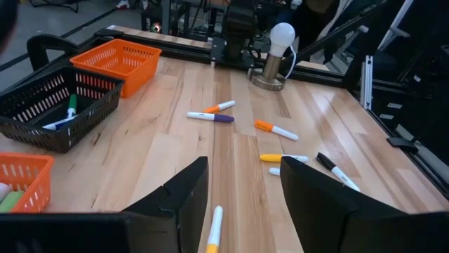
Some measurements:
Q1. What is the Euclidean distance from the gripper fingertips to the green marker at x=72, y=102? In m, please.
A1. 0.383

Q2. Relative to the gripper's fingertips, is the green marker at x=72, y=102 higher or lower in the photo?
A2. higher

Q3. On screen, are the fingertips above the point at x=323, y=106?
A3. no

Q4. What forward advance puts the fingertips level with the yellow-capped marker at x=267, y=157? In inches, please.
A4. 9.2

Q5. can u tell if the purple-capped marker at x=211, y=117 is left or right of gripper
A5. left

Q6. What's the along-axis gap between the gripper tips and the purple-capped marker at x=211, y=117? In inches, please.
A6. 12.2

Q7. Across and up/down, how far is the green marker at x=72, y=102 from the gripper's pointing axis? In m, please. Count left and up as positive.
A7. (0.268, -0.033)

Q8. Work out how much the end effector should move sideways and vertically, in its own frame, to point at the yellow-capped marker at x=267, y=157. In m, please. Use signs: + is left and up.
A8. (-0.056, -0.115)

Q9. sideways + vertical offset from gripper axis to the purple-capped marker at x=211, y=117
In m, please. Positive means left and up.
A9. (0.038, -0.070)

